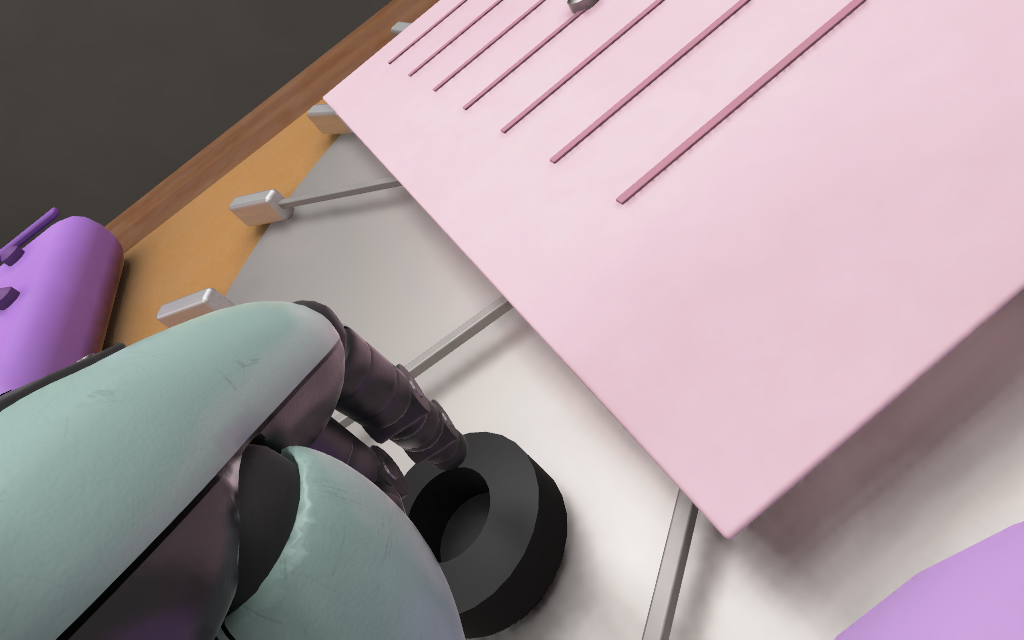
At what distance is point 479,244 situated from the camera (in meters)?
0.31

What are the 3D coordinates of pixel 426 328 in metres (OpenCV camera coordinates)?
(-0.047, 0.005, 0.365)

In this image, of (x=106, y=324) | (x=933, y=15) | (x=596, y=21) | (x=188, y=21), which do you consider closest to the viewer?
(x=933, y=15)

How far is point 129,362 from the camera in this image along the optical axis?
0.09 m

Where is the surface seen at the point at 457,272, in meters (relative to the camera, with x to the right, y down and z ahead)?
(-0.031, -0.027, 0.383)

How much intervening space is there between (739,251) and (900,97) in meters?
0.08

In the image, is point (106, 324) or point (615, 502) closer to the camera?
point (615, 502)

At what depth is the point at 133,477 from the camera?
0.219 ft

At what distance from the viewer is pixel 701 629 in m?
0.20

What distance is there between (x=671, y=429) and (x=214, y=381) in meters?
0.14

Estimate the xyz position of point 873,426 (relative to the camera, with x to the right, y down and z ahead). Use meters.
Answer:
(0.115, 0.034, 0.213)

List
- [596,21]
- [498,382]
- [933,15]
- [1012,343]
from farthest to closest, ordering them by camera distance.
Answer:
[596,21], [498,382], [933,15], [1012,343]

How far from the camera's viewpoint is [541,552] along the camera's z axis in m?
0.23

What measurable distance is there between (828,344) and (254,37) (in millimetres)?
2729

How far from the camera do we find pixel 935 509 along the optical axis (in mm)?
190

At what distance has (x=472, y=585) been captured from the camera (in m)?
0.22

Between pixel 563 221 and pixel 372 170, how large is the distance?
11.33 inches

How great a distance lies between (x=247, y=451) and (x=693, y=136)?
23.3 cm

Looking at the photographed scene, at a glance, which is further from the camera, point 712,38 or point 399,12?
point 399,12

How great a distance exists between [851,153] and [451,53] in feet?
1.12

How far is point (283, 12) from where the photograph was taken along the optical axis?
2.46 meters

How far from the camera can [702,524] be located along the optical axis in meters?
0.22

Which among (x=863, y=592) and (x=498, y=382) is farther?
(x=498, y=382)
